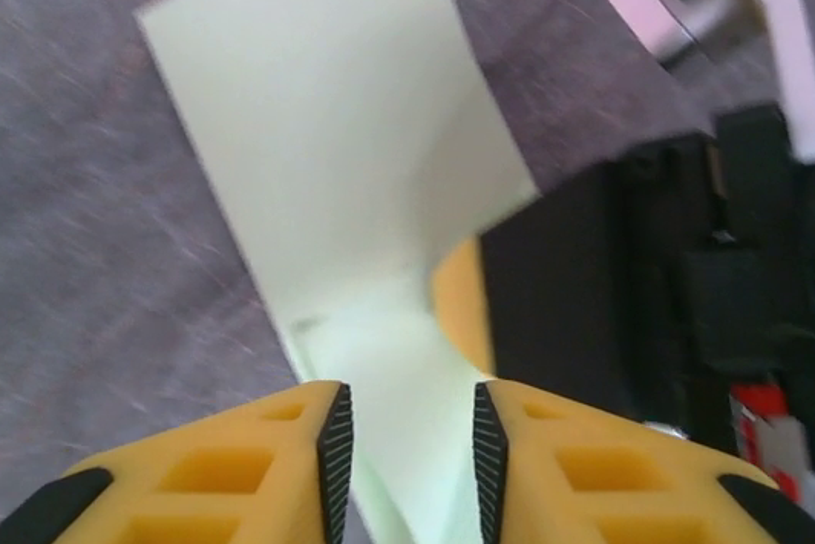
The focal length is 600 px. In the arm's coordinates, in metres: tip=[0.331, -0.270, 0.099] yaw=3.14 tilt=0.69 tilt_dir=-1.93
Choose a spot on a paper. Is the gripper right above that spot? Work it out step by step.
Paper: pixel (353, 140)
Where the gripper would land: (335, 356)
Gap right in the picture ≈ 0.005 m
Gap up in the picture ≈ 0.065 m
Picture right, in the arm's axes = (cos(yaw), sin(yaw)) = (cos(3.14), sin(3.14)) = (-1.000, 0.002)
Picture up, in the arm's axes = (-sin(yaw), cos(yaw)) = (-0.002, -1.000)
Move = gap right · picture right + gap up · picture up = 0.005 · (-1.000, 0.002) + 0.065 · (-0.002, -1.000) = (-0.005, -0.065) m
New position = tip + move = (0.331, -0.270) + (-0.005, -0.065) = (0.326, -0.335) m
Length of the move = √((-0.005)² + (-0.065)²) = 0.065 m
Lined up (within 0.02 m)? 0.065 ≥ 0.02, so no
